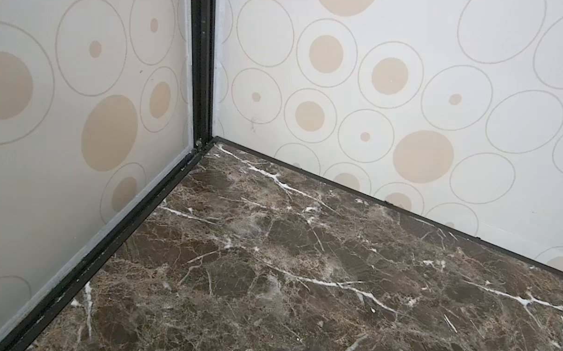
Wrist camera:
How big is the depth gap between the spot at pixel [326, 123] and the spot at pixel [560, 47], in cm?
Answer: Approximately 17.8 cm.
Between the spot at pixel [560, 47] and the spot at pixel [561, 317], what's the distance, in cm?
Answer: Approximately 39.4 cm.
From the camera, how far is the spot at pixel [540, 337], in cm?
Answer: Approximately 44.5 cm.
